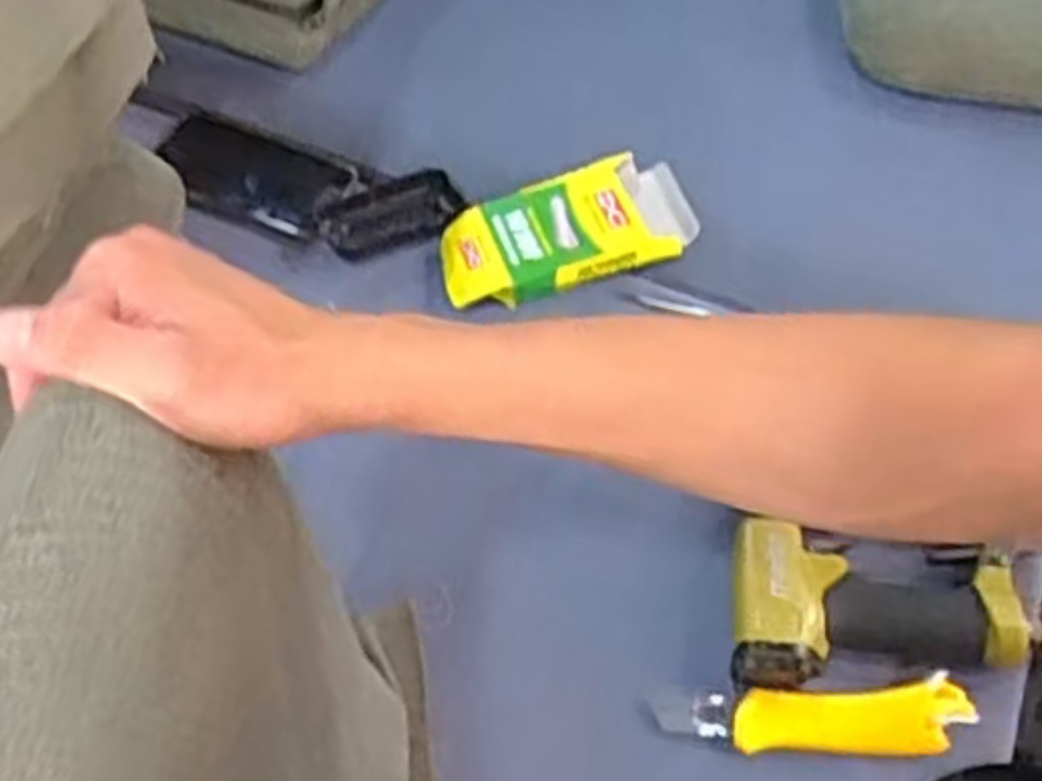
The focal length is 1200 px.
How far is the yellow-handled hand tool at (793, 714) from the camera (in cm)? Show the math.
Edge pixels: (660, 731), (979, 712)
True size parallel to the image plane ~ 18.2 cm
Apparent size = sqrt((979 - 660)**2 + (731 - 712)**2) = 320 px
Depth = focal length * true size / apparent size = 1200 * 18.2 / 320 = 68.2 cm
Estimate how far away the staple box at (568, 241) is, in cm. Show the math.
Edge pixels: (441, 276), (690, 201)
True size parallel to the image plane ~ 19.1 cm
Apparent size = sqrt((690 - 441)**2 + (276 - 201)**2) = 260 px
Depth = focal length * true size / apparent size = 1200 * 19.1 / 260 = 88.2 cm
